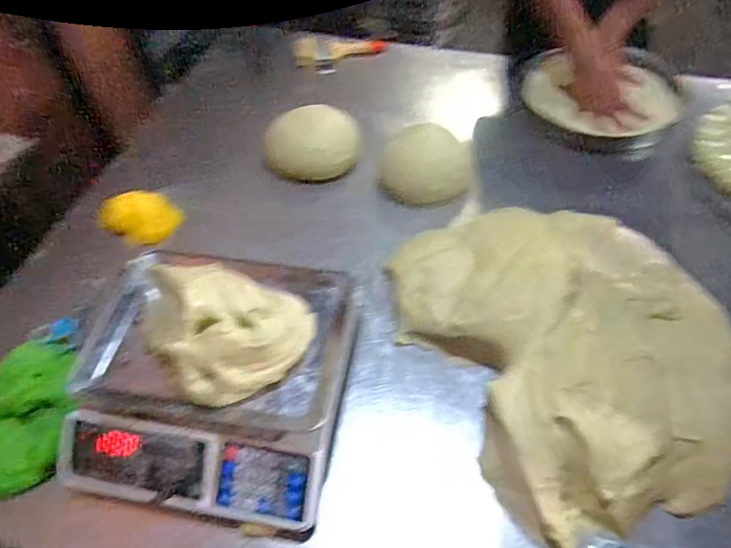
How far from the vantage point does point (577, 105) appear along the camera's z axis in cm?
106.5

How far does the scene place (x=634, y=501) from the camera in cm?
59.1

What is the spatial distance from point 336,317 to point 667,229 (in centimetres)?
67.6

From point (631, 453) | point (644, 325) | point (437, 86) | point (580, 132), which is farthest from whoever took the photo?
point (437, 86)

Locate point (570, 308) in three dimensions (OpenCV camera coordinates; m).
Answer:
(0.282, 0.047, 0.710)

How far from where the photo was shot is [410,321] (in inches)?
30.02

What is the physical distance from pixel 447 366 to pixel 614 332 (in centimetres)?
22.7

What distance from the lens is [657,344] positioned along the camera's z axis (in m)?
0.674

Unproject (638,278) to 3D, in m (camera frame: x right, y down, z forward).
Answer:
(0.387, 0.007, 0.732)

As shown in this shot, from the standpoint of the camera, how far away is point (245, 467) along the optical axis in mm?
607

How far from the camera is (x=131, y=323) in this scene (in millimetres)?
686

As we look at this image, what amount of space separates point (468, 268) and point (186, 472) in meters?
0.467

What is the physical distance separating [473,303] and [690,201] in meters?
0.503

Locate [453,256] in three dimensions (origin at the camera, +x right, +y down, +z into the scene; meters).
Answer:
(0.135, -0.027, 0.799)

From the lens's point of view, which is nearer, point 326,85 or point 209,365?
point 209,365

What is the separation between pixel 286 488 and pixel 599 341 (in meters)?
0.439

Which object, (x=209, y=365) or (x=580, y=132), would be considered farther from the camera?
(x=580, y=132)

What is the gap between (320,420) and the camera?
62.0 centimetres

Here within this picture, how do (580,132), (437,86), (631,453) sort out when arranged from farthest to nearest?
(437,86), (580,132), (631,453)

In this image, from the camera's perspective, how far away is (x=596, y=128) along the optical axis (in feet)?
3.427

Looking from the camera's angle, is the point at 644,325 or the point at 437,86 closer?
the point at 644,325

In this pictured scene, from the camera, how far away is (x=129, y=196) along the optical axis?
0.934m

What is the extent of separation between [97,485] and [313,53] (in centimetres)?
96.3
